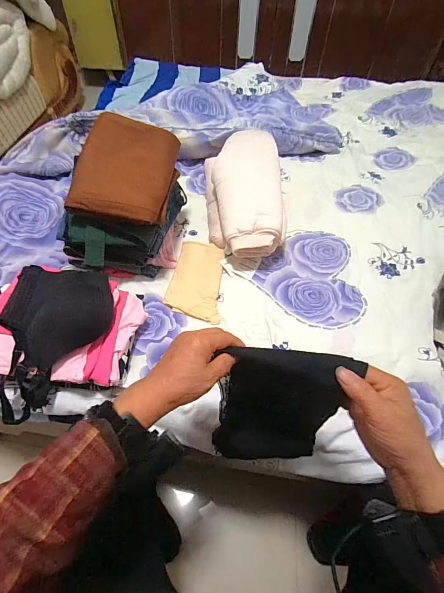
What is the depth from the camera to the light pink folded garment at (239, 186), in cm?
75.5
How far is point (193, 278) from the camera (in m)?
0.681
